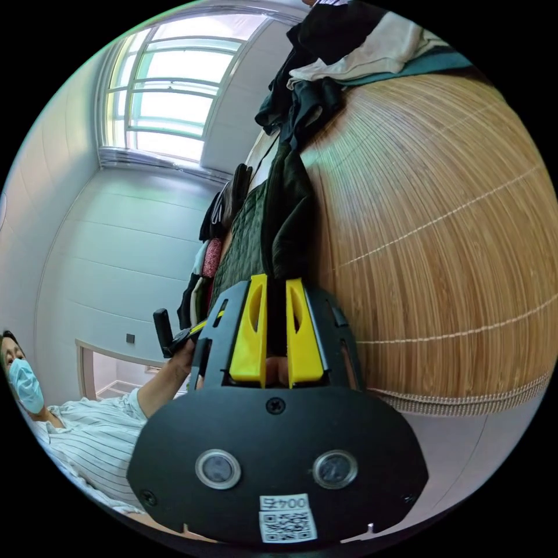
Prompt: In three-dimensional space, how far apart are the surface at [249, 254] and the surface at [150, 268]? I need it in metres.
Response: 2.34

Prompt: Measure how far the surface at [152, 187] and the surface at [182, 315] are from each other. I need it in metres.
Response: 2.56

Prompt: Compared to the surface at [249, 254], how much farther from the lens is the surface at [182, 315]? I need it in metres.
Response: 0.76

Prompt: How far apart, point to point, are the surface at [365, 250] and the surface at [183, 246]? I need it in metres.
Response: 2.65

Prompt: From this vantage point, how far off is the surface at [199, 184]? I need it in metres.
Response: 2.49

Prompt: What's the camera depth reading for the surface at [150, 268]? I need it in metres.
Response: 1.90

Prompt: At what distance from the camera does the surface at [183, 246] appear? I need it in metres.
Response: 2.22

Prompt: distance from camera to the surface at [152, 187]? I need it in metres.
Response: 2.00

